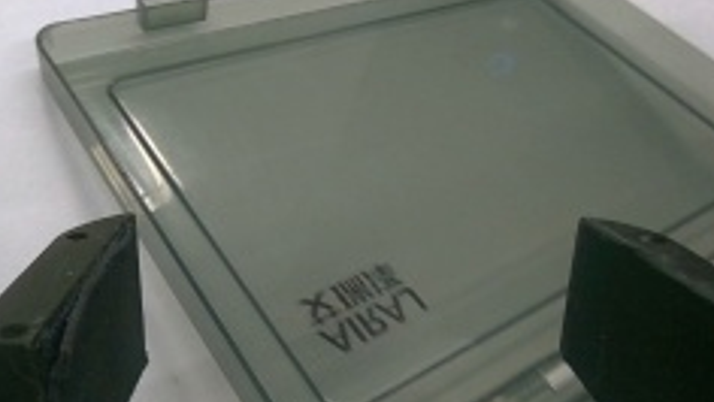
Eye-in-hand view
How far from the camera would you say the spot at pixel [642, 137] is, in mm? 243
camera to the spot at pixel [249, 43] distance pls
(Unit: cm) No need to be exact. 20
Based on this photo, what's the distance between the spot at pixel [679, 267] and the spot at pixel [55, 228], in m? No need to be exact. 0.13
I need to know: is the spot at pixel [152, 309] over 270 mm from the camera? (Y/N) N
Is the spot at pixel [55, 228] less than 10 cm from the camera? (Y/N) N
